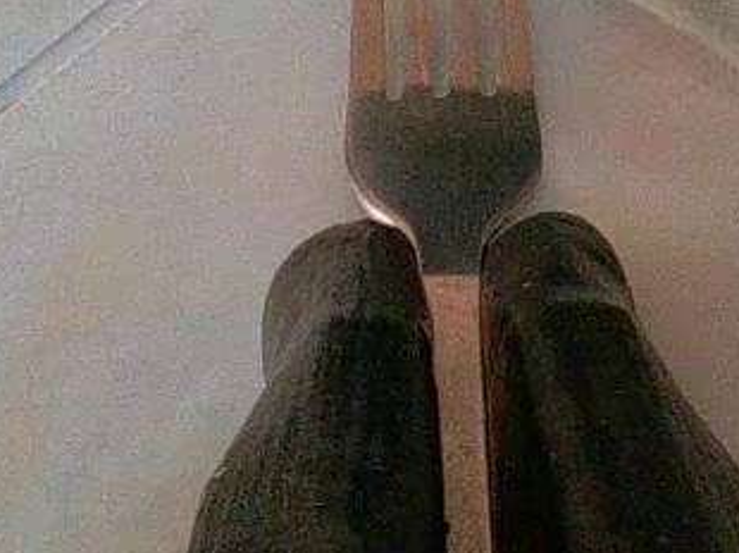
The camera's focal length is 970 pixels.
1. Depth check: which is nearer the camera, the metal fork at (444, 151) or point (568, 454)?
Point (568, 454).
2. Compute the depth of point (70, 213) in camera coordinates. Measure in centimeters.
11.9 cm.
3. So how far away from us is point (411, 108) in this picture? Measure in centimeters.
12.0 cm.
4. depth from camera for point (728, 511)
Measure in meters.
0.065 m.
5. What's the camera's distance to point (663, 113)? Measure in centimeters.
11.2 cm.
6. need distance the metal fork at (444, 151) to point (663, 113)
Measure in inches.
1.0 in.
